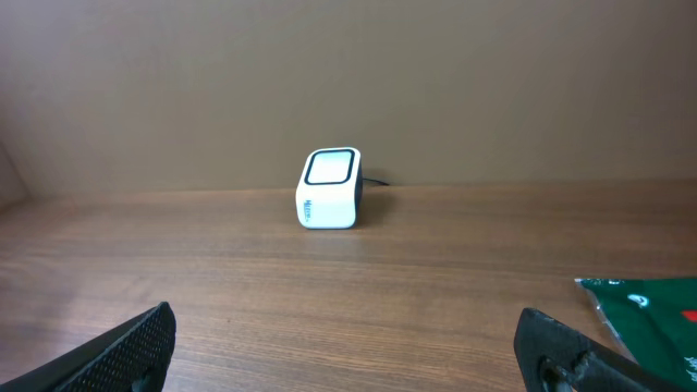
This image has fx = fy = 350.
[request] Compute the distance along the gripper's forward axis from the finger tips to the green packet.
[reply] About 170 millimeters
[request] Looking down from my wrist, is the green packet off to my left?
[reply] No
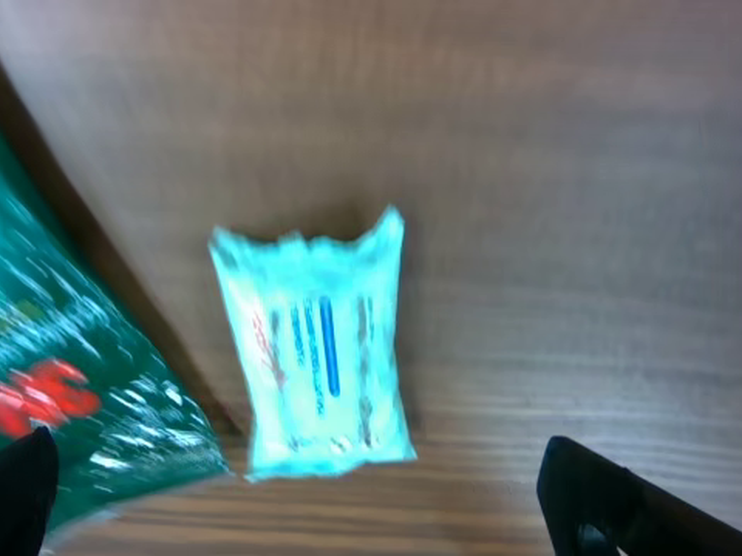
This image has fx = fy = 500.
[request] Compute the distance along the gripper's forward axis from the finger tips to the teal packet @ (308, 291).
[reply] About 105 millimeters
